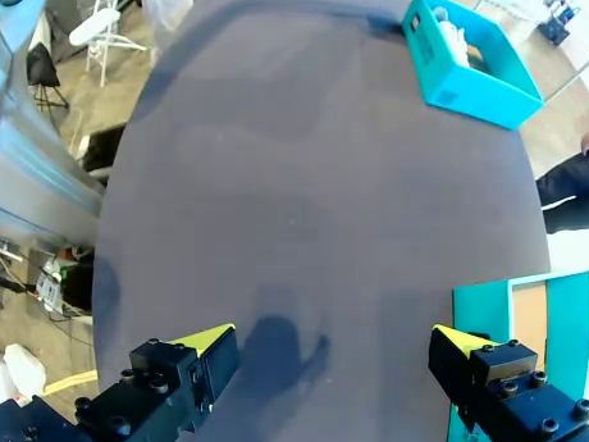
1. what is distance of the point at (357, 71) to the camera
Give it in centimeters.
53.1 centimeters
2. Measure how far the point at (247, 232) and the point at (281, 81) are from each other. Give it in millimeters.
322 millimeters
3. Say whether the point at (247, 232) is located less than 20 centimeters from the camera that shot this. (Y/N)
N
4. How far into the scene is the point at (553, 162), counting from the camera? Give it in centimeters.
150.7 centimeters
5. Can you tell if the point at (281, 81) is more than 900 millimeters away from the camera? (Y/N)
N
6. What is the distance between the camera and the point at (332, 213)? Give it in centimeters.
43.4 centimeters
